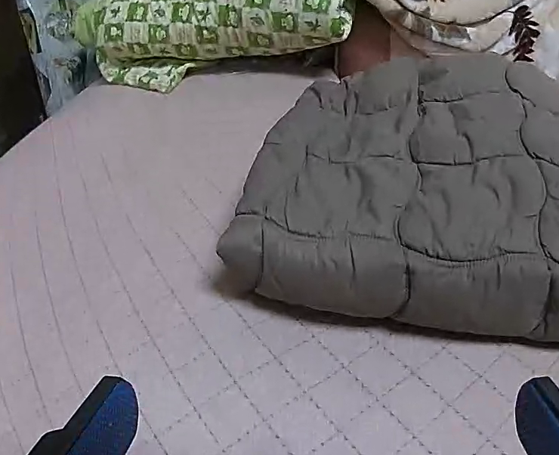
Q: depth of the spot at 254,26
1. 18.8 inches
2. 42.7 inches
3. 64.5 inches
4. 28.3 inches
A: 4.
Q: the depth at the spot at 326,162?
1. 24.8 inches
2. 14.8 inches
A: 2.
Q: In three-dimensional space, how far apart are the spot at 231,190 and the spot at 254,26?
1. 67.2 inches
2. 30.8 inches
3. 14.1 inches
A: 3.
Q: Relative to the spot at 442,181, how far back does the spot at 231,190 sit?
1. 10.7 inches
2. 7.4 inches
A: 2.
Q: Give the depth of the spot at 405,372 relative to the camera.
1. 11.7 inches
2. 24.3 inches
3. 16.8 inches
A: 1.
Q: Depth of the spot at 419,276 from the viewer?
1. 3.1 inches
2. 5.9 inches
3. 1.6 inches
4. 11.2 inches
A: 4.
Q: what depth is the spot at 542,447 at
1. 15.3 inches
2. 7.2 inches
3. 3.4 inches
4. 1.6 inches
A: 3.
Q: How distant is the spot at 405,372 from the spot at 542,447?
1. 3.9 inches
2. 8.5 inches
3. 1.8 inches
4. 0.8 inches
A: 2.
